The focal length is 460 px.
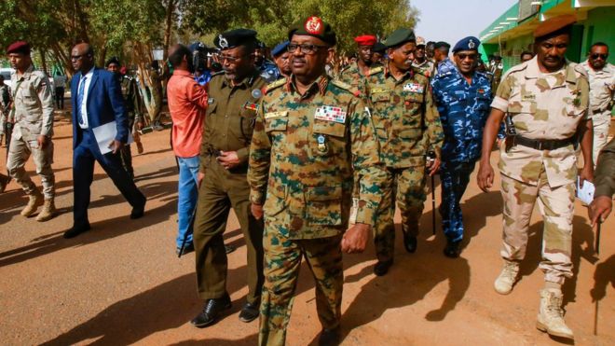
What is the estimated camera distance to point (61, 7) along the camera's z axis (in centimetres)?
1540

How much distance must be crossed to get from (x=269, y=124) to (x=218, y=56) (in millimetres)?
939

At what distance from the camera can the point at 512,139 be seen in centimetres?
365

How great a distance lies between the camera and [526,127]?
350 cm

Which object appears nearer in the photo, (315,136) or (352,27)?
(315,136)

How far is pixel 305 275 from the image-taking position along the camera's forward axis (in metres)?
4.23

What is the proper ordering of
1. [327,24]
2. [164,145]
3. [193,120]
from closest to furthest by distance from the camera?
[327,24] → [193,120] → [164,145]

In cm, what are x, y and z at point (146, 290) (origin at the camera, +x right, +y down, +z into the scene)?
(-140, 102, 403)

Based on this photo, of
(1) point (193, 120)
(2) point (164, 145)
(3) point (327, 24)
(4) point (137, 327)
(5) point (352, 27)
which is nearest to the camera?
(3) point (327, 24)

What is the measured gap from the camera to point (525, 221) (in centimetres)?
369

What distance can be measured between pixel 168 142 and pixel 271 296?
10.8m

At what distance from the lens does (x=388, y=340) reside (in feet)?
10.5

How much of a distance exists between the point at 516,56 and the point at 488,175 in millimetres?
29478

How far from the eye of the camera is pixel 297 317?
3.51 m

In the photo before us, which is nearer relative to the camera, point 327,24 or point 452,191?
point 327,24

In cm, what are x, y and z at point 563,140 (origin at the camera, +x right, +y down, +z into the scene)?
(190, -24, 343)

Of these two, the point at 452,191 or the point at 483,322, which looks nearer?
the point at 483,322

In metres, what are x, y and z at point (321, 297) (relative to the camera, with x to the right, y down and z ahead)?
(0.09, 0.81, 3.02)

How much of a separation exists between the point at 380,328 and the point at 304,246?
1.04m

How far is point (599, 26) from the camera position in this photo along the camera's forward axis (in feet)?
47.8

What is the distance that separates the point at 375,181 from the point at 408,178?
5.83 ft

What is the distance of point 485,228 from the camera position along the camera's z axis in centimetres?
546

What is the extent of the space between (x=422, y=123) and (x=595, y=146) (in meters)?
4.17
